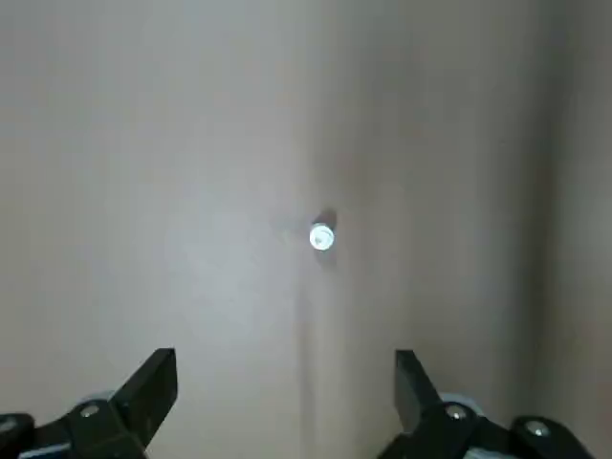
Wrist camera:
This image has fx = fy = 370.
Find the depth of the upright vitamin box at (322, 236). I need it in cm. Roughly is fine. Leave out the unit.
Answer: 51
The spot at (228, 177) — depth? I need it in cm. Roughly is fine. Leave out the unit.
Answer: 54
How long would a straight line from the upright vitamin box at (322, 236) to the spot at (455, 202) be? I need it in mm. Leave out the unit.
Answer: 217
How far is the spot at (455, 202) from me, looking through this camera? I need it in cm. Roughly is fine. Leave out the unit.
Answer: 56
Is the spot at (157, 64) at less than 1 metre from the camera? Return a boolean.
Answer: true
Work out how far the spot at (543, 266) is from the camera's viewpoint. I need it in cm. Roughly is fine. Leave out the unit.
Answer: 59
